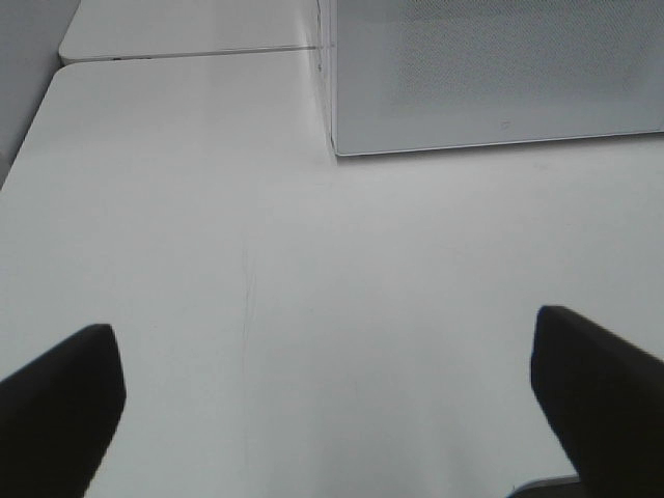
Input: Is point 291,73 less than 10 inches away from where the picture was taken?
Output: Nope
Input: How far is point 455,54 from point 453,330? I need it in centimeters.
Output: It comes to 23.4 centimeters.
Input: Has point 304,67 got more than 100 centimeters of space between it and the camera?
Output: Nope
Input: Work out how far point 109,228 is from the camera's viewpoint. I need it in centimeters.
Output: 48.5 centimeters or so.
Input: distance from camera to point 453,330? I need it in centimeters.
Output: Around 40.2 centimeters.
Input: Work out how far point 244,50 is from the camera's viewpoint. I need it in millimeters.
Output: About 691 millimeters.
